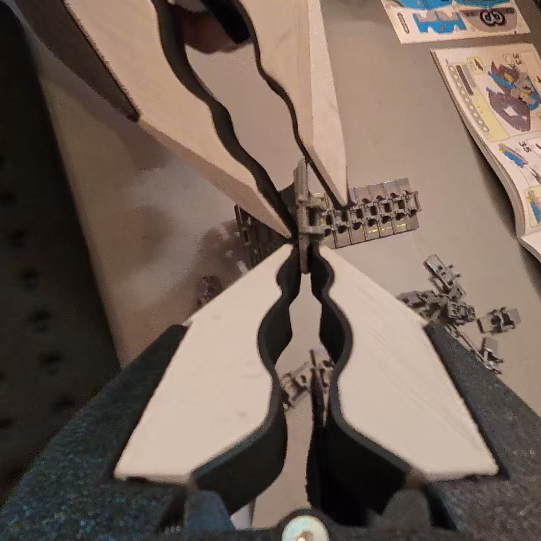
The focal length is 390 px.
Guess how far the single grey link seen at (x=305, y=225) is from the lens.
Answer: It's roughly 13.2 centimeters from the lens.
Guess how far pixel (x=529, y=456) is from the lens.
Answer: It's roughly 6.0 centimeters from the lens.
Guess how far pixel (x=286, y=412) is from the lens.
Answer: It's roughly 23.0 centimeters from the lens.
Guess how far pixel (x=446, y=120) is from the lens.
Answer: It's roughly 32.9 centimeters from the lens.
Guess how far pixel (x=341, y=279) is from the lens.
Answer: It's roughly 11.0 centimeters from the lens.
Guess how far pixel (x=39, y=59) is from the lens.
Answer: It's roughly 26.6 centimeters from the lens.
